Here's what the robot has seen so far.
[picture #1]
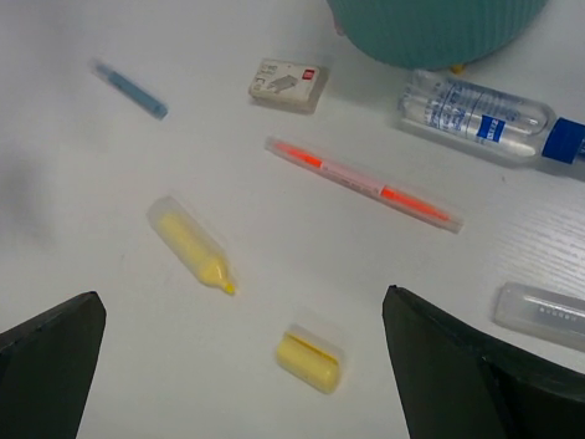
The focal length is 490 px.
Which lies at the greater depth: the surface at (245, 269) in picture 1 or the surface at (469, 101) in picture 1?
the surface at (245, 269) in picture 1

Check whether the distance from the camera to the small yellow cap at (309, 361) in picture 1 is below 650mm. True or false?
true

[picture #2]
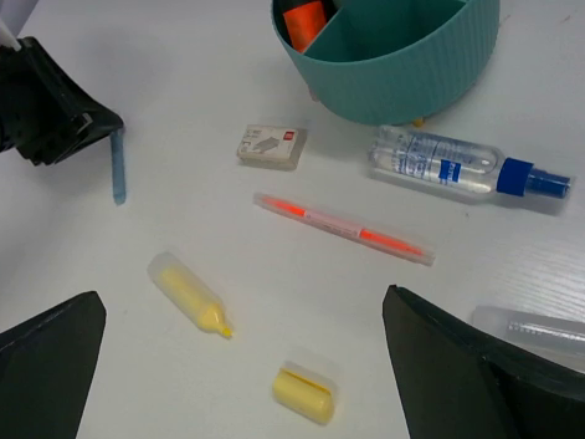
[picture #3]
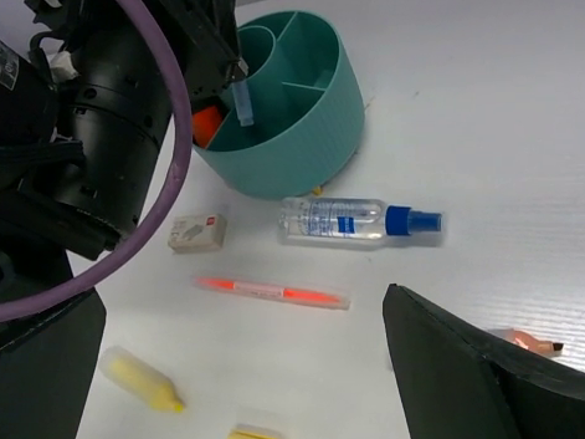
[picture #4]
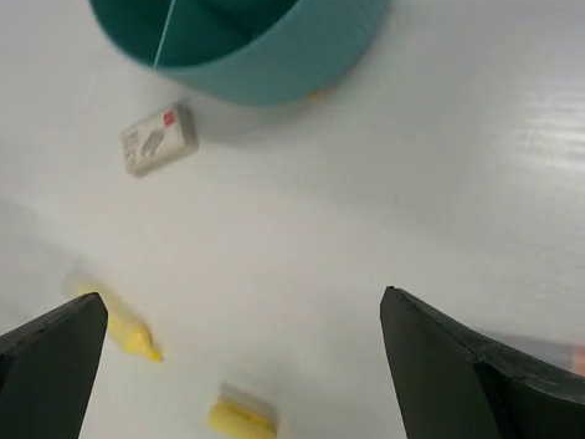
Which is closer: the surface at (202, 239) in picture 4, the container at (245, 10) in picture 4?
the container at (245, 10) in picture 4

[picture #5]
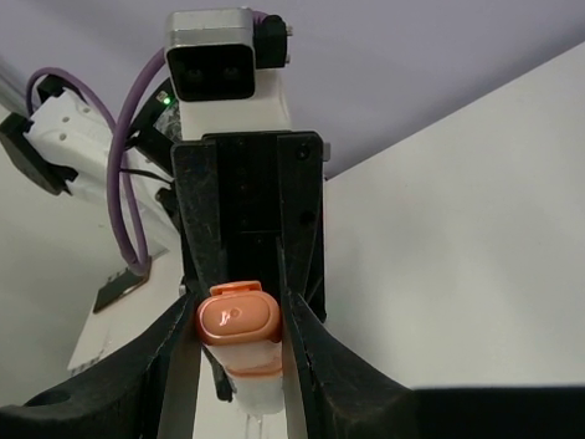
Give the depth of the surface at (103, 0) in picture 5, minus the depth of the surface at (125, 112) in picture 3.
430mm

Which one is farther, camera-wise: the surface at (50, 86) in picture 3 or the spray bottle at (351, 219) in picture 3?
the spray bottle at (351, 219) in picture 3

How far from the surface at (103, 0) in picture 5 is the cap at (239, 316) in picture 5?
655mm

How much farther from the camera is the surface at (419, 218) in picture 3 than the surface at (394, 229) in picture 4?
88mm

